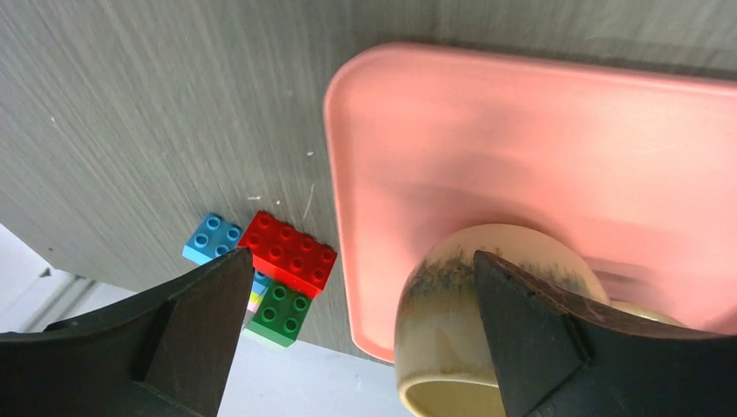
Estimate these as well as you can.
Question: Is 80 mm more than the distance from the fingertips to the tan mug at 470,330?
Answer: Yes

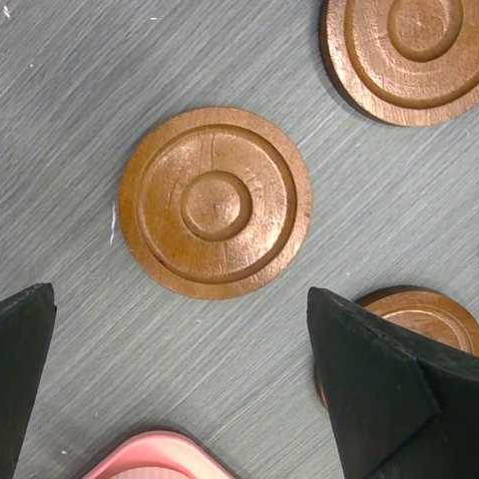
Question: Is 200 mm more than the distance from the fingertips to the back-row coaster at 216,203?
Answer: Yes

